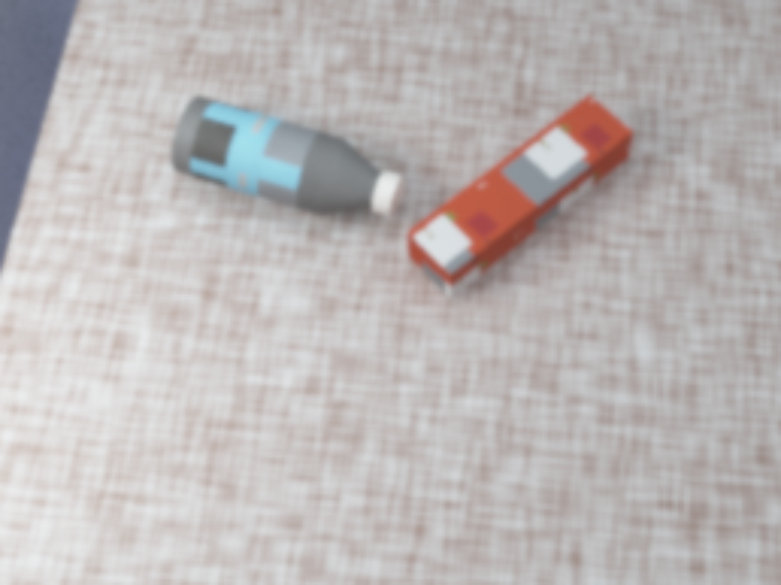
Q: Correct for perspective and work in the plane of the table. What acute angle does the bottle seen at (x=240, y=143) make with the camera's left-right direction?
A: 20 deg
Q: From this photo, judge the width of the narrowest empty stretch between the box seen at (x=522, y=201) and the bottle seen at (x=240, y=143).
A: 2.2 centimetres
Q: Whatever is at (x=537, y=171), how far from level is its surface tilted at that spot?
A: 0 deg
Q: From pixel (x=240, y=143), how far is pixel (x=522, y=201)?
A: 20.2 centimetres
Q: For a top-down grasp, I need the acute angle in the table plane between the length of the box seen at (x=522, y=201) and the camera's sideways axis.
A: 41 deg
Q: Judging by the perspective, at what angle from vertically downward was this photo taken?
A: 29 deg
